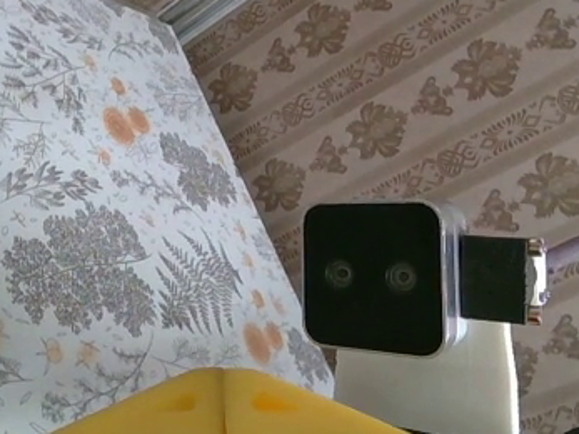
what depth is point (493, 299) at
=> 17.5 cm.
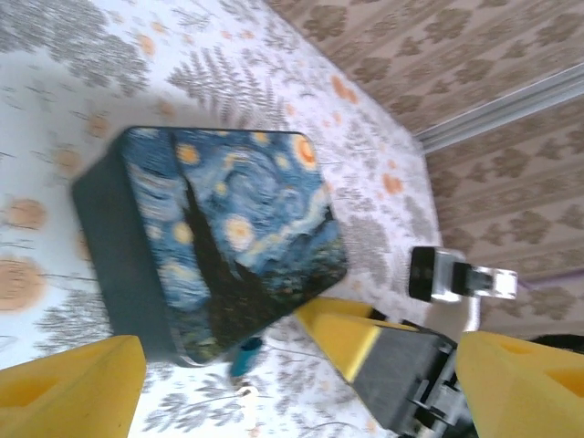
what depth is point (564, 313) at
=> 62.3 cm.
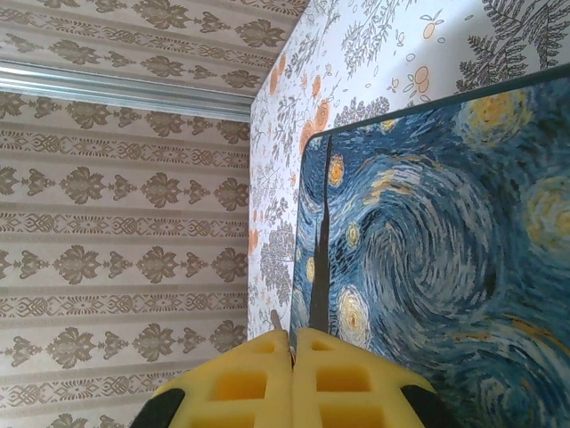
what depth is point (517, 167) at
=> 7.9 cm.
